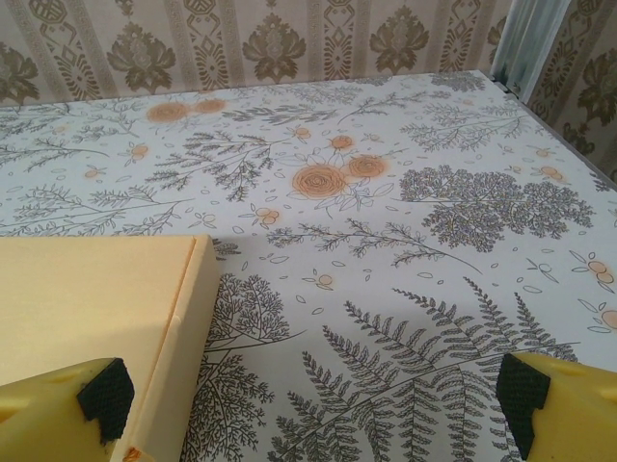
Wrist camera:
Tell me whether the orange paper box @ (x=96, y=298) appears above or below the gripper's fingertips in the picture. above
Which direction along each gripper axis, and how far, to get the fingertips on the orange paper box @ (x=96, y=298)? 93 mm to the left, then 23 mm down, then 65 mm forward
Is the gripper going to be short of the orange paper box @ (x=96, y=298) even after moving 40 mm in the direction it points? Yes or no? yes
